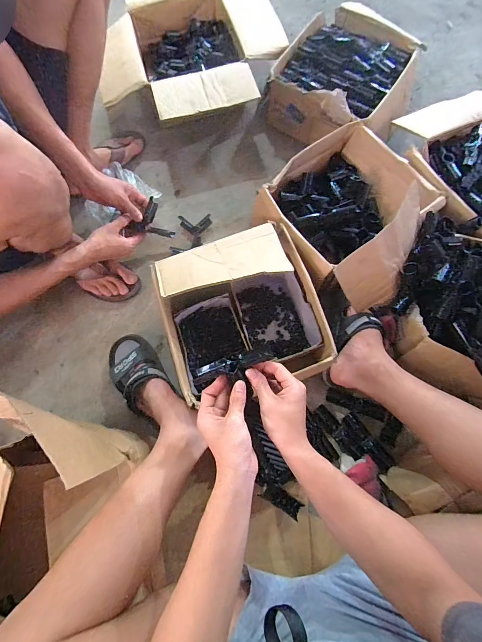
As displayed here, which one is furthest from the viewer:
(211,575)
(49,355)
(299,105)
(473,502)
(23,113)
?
(299,105)

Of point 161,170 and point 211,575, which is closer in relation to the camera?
point 211,575

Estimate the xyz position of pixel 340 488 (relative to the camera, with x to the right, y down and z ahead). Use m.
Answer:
(0.129, 0.217, 0.391)

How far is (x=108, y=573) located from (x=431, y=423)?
53.4 cm

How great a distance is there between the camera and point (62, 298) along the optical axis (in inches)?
30.57

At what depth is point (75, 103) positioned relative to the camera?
63.6cm

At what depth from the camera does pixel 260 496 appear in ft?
1.95

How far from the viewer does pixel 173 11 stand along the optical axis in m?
0.92

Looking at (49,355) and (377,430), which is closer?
(377,430)

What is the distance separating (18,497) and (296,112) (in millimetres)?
1099

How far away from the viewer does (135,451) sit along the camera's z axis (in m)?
0.54

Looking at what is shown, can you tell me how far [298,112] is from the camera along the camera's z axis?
2.730 feet

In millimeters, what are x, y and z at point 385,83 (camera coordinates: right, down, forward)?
(389, -637, 808)

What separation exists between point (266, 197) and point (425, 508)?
68.1 cm

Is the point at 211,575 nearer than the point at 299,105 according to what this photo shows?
Yes

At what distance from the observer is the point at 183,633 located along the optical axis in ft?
1.04

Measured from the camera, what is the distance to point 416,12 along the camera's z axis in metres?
1.13

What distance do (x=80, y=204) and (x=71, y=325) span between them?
0.32 meters

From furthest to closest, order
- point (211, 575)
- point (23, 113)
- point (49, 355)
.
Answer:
point (49, 355) → point (23, 113) → point (211, 575)

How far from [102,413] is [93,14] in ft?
2.55

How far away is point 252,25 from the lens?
851 millimetres

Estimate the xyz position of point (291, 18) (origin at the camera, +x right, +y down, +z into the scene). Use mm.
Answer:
(183, -1105, 1097)

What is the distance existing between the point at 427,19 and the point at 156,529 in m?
1.78
